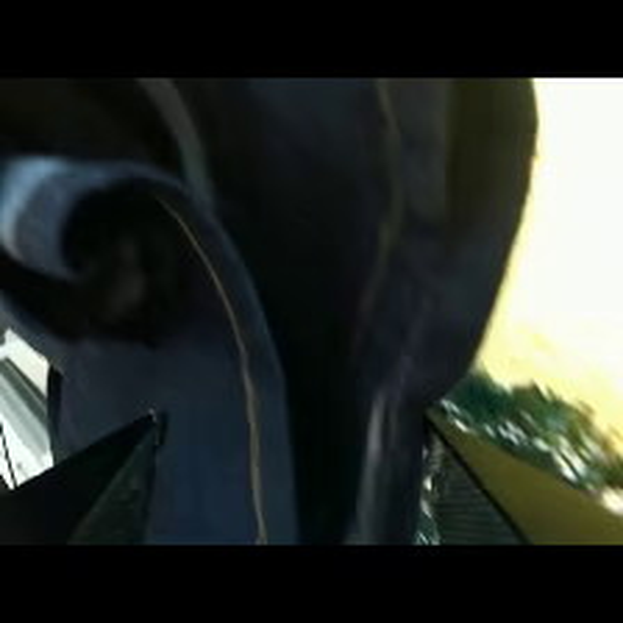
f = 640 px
measured depth of the surface at (146, 429)	0.150 metres
the surface at (449, 468) depth from viewpoint	0.144 metres
the surface at (438, 435) camera depth	0.149 metres
straight-line distance the surface at (449, 468) to the surface at (446, 454)	0.003 metres
the surface at (146, 432) camera depth	0.149 metres
